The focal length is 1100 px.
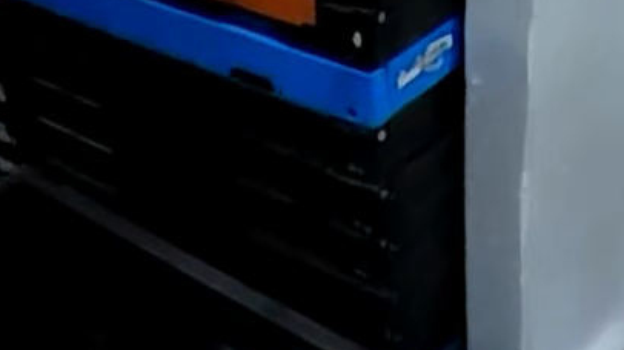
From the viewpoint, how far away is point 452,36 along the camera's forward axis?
67.8cm

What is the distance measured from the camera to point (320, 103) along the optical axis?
2.187ft

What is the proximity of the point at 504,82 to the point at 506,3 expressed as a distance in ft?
0.177

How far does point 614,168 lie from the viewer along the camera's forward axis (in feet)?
3.025

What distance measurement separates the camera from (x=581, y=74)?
77.2cm

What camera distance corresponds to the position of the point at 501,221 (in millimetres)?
728

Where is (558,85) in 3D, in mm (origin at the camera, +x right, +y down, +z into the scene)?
(170, -62, 743)

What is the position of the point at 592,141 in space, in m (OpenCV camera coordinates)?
(0.223, -0.026, 0.861)

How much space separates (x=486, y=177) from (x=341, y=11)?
6.80 inches

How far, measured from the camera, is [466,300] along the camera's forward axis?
2.563 ft

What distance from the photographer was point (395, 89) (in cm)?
64.6

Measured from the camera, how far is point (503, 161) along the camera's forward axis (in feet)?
2.309

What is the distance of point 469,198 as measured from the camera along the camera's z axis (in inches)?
28.90

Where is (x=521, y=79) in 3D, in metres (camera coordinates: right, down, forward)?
(0.132, -0.060, 0.679)

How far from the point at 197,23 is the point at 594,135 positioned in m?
0.337

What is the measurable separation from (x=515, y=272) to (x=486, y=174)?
80mm

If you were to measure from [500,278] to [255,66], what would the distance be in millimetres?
226
